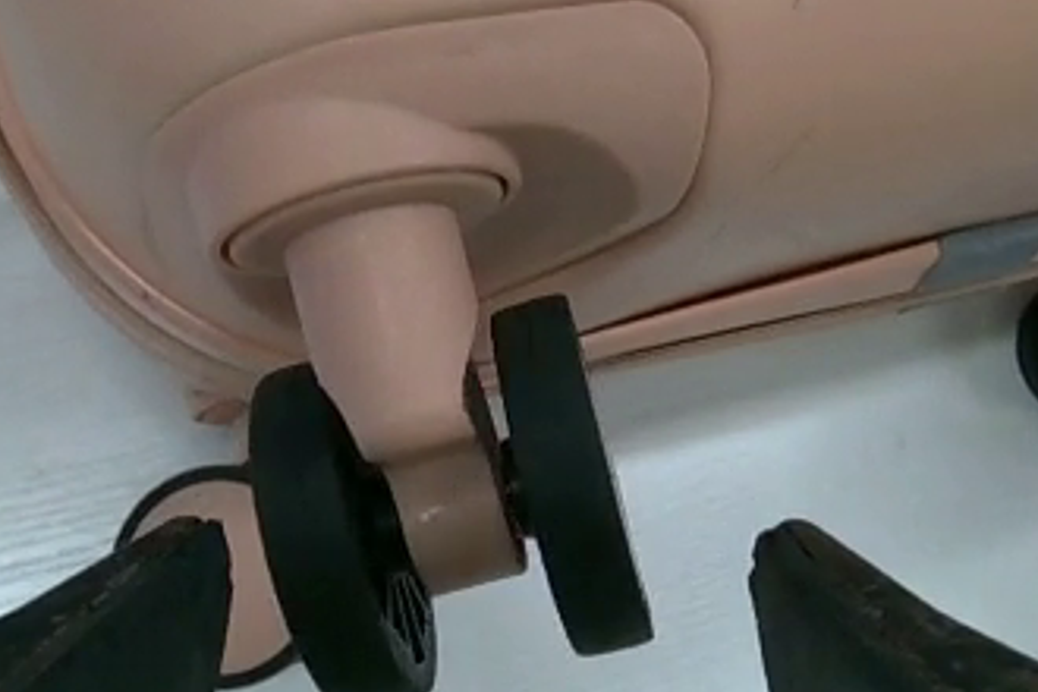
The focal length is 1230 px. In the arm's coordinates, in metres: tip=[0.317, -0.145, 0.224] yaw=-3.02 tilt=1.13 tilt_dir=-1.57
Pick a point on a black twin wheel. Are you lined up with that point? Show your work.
Black twin wheel: pixel (350, 592)
Spot straight below the gripper: (453, 546)
Gap right in the picture ≈ -0.014 m
Gap up in the picture ≈ -0.006 m
Picture right, in the arm's axes = (cos(yaw), sin(yaw)) = (cos(-3.02), sin(-3.02)) = (-0.993, -0.121)
Picture up, in the arm's axes = (-sin(yaw), cos(yaw)) = (0.121, -0.993)
Move = gap right * picture right + gap up * picture up = -0.014 * (-0.993, -0.121) + (-0.006) * (0.121, -0.993) = (0.013, 0.008) m
Goal = tip + move = (0.317, -0.145) + (0.013, 0.008) = (0.330, -0.137) m
Distance to move = sqrt(0.013^2 + 0.008^2) = 0.015 m
Lined up (within 0.02 m)? 0.015 < 0.02, so yes
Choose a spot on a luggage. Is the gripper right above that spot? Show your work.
Luggage: pixel (441, 11)
Spot straight below the gripper: (453, 546)
Gap right in the picture ≈ -0.009 m
Gap up in the picture ≈ 0.063 m
Picture right, in the arm's axes = (cos(yaw), sin(yaw)) = (cos(-3.02), sin(-3.02)) = (-0.993, -0.121)
Picture up, in the arm's axes = (-sin(yaw), cos(yaw)) = (0.121, -0.993)
Move = gap right * picture right + gap up * picture up = -0.009 * (-0.993, -0.121) + 0.063 * (0.121, -0.993) = (0.017, -0.061) m
Goal = tip + move = (0.317, -0.145) + (0.017, -0.061) = (0.334, -0.206) m
Distance to move = sqrt(0.017^2 + (-0.061)^2) = 0.063 m
Lined up (within 0.02 m)? 0.063 >= 0.02, so no
